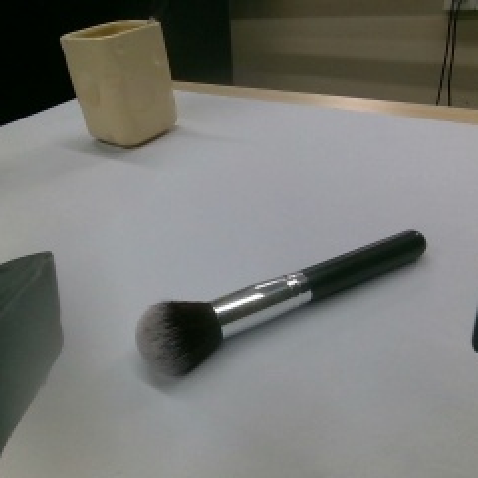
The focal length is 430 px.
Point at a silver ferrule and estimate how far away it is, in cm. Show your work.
Position in the image: (257, 303)
Edges: (219, 319), (306, 284)
Span in the image = √((306 − 219)² + (319 − 284)²) = 94 px
Actual span ≈ 4.9 cm
Depth = focal length × actual span ÷ span in the image = 430 × 4.9 ÷ 94 = 22.4 cm
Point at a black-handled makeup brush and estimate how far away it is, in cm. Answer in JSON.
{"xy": [184, 329], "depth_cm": 19.6}
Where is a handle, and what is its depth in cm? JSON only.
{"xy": [357, 265], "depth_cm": 22.9}
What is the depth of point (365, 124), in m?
0.420
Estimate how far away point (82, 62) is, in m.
0.409
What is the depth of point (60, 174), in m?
0.416
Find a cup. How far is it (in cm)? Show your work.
Position in the image: (116, 56)
Edges: (76, 95), (171, 72)
Span in the image = √((171 − 76)² + (95 − 72)²) = 98 px
Actual span ≈ 9.8 cm
Depth = focal length × actual span ÷ span in the image = 430 × 9.8 ÷ 98 = 43.0 cm
